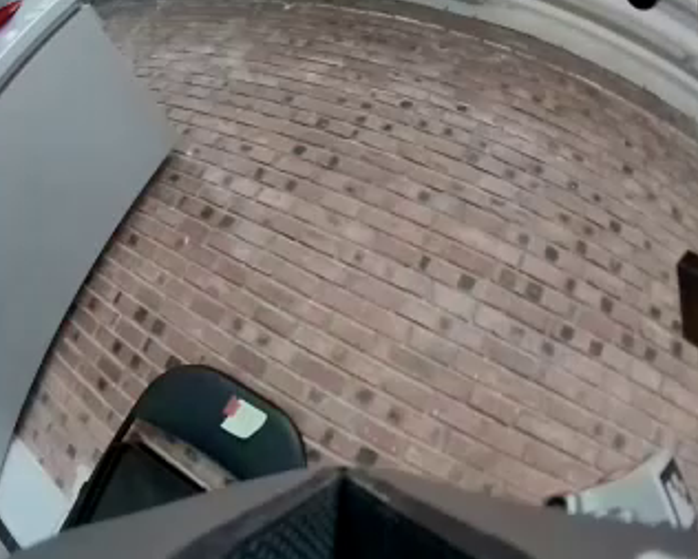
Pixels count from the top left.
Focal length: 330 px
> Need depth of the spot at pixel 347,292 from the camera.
That's 810 mm.
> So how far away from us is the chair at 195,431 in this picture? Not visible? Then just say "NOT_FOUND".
The camera is 680 mm from the chair at 195,431.
